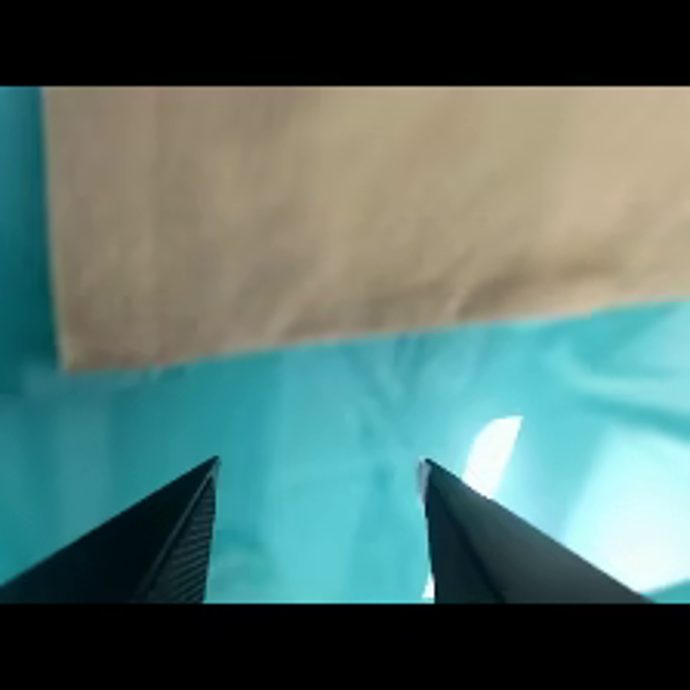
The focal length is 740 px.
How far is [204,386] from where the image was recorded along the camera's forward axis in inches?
7.64

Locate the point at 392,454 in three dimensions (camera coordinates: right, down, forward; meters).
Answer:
(0.022, 0.031, 0.234)

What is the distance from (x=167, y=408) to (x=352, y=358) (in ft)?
0.171

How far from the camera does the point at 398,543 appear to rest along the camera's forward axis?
261 mm

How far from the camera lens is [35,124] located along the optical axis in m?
0.145

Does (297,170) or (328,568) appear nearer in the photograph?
(297,170)

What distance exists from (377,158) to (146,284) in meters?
0.061

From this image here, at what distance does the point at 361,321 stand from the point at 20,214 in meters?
0.089

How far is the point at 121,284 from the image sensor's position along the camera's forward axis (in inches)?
6.68

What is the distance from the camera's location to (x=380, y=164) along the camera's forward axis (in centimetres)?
17.5

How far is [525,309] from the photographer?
0.219 meters

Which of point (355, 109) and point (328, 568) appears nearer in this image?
point (355, 109)

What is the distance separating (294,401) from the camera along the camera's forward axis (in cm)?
20.8

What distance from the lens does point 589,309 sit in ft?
0.749

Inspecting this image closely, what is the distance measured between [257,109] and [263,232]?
2.9 centimetres

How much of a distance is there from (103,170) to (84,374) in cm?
5.1

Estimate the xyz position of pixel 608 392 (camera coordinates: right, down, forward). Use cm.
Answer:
(9.9, 1.2, 25.5)

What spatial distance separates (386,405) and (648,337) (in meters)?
0.095

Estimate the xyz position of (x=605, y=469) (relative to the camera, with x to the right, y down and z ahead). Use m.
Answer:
(0.107, 0.043, 0.280)

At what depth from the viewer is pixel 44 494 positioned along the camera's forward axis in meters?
0.196
